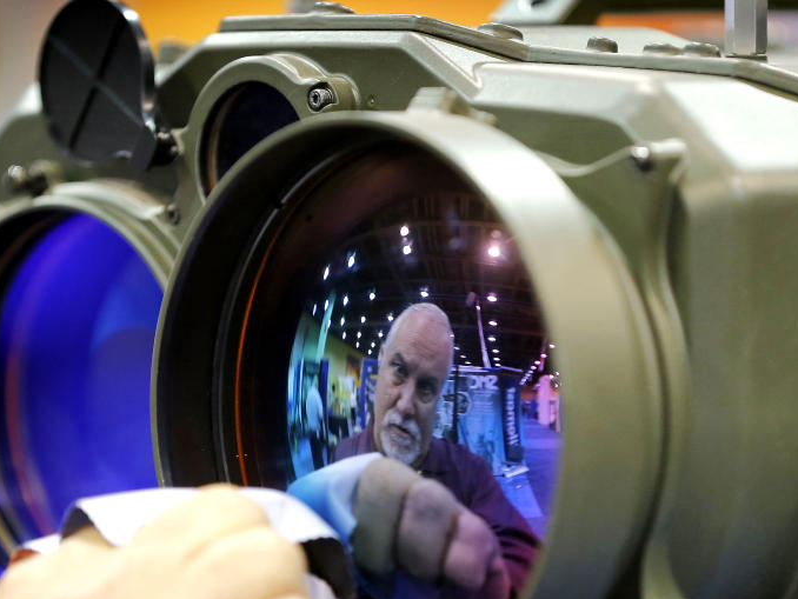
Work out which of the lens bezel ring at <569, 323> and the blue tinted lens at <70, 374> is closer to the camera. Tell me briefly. The lens bezel ring, I think.
